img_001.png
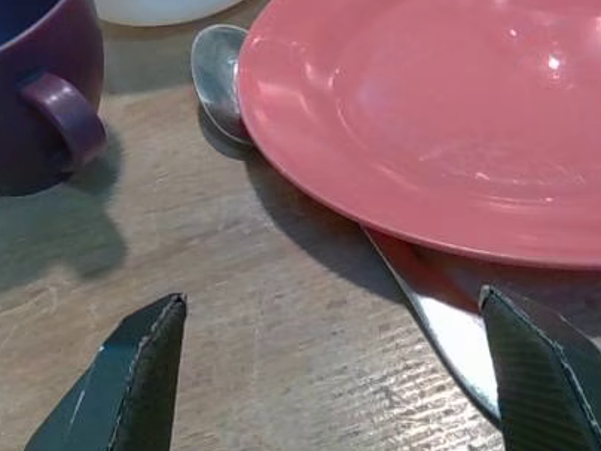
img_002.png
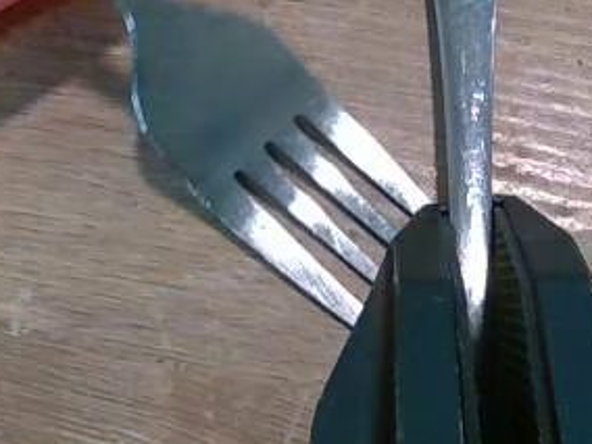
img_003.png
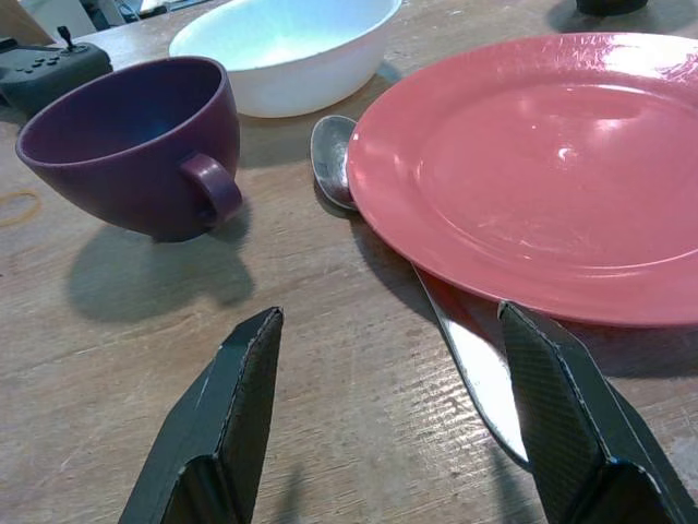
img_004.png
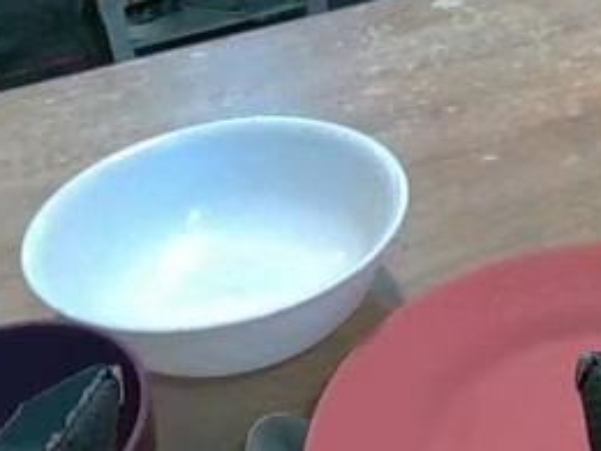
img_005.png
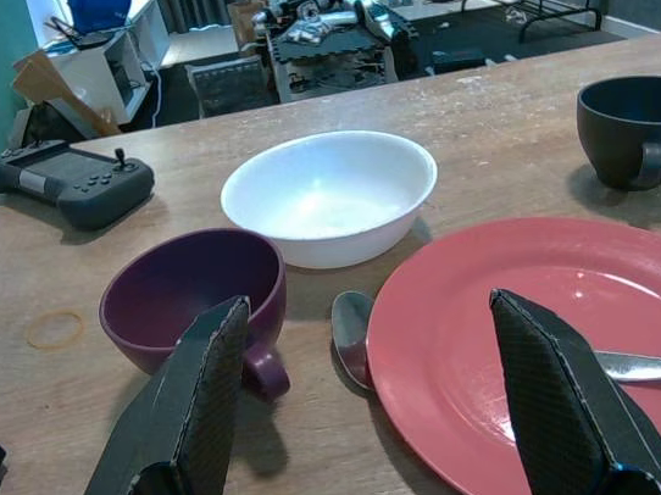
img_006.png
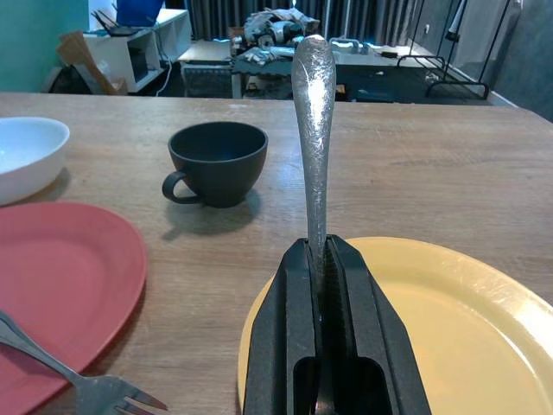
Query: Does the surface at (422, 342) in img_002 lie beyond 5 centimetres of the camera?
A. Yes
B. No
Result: A.
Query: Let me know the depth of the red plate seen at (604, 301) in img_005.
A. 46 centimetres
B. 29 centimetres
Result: B.
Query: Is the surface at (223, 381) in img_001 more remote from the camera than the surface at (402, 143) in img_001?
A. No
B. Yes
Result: A.
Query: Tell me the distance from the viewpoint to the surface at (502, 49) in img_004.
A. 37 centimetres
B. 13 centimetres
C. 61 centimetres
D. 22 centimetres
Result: C.
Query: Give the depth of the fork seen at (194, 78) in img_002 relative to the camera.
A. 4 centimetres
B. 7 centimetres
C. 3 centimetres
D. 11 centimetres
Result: D.
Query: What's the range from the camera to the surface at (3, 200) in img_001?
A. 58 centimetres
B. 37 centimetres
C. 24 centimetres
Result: C.
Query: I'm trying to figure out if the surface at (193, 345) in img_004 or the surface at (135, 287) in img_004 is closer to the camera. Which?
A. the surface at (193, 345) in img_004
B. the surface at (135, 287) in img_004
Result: A.
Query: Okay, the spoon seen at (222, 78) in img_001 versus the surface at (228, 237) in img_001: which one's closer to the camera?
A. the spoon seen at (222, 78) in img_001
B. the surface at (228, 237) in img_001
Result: B.
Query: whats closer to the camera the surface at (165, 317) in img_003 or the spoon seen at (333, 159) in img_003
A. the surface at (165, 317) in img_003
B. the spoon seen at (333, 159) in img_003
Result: A.
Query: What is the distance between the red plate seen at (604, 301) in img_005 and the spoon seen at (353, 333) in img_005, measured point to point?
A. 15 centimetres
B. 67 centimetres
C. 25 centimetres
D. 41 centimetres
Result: A.
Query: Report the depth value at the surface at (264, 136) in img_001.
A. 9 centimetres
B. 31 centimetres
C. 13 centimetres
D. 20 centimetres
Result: D.
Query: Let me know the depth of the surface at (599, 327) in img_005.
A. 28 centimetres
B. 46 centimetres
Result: A.
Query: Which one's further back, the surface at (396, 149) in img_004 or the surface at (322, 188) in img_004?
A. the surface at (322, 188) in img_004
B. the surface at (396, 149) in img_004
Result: B.
